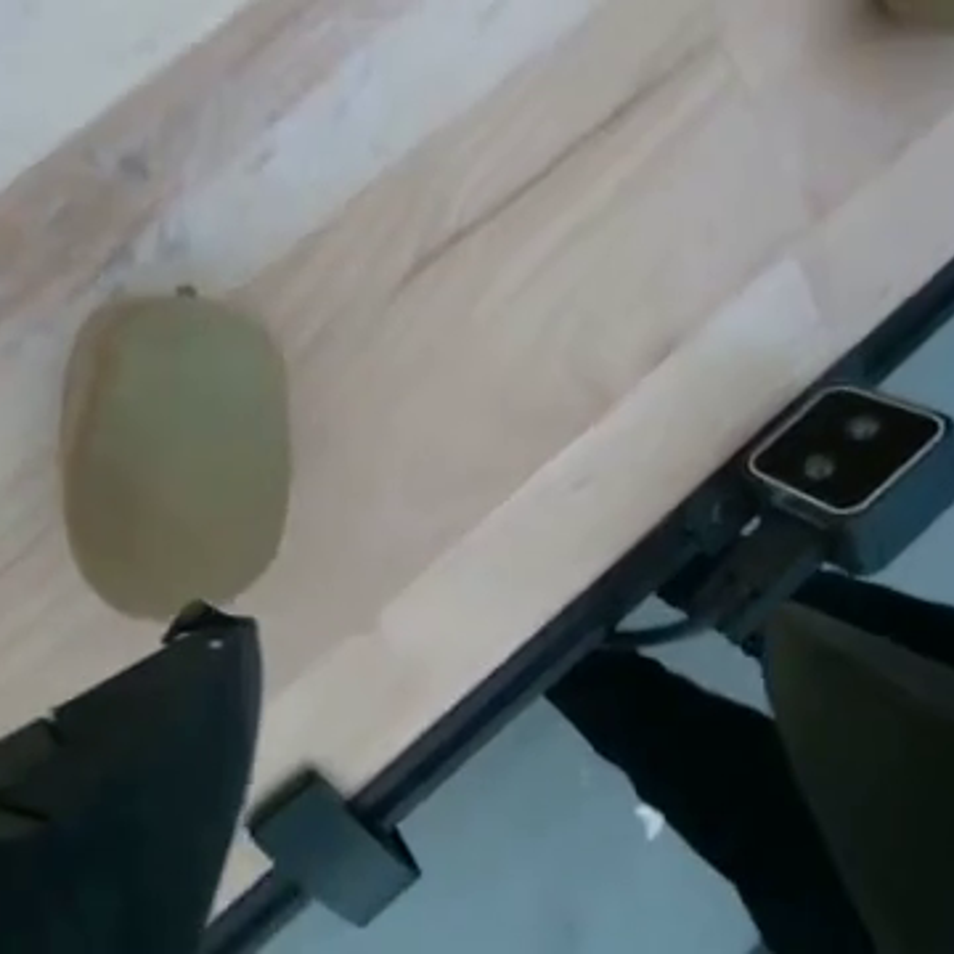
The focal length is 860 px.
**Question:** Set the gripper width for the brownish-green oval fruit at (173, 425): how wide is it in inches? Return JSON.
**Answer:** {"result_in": 1.7}

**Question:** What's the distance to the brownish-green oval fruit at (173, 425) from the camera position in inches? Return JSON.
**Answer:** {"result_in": 6.5}

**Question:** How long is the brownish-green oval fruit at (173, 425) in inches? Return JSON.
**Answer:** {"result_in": 2.5}

